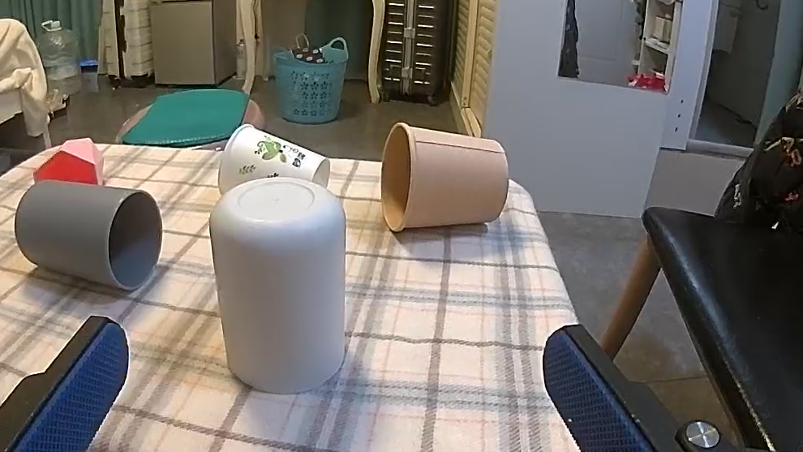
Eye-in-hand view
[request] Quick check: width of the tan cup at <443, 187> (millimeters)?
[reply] 75 mm wide.
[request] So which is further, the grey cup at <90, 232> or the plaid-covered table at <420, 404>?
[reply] The grey cup is further away.
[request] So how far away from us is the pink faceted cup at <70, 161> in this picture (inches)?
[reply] Maybe 15.7 in.
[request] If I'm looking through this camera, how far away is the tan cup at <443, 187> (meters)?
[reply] It's roughly 0.377 m from the lens.
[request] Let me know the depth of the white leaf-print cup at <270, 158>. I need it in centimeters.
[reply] I'd estimate 41.5 cm.
